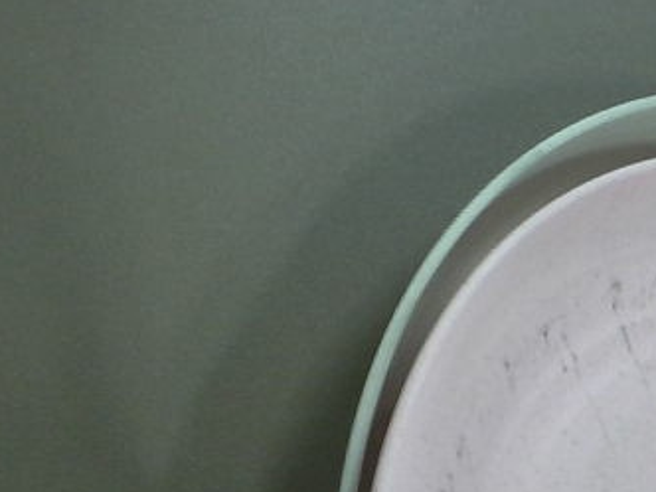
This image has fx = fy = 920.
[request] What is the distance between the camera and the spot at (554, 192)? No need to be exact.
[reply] 0.22 m.
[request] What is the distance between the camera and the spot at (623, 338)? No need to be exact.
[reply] 0.22 m.
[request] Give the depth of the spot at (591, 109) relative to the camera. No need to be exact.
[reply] 0.25 m.
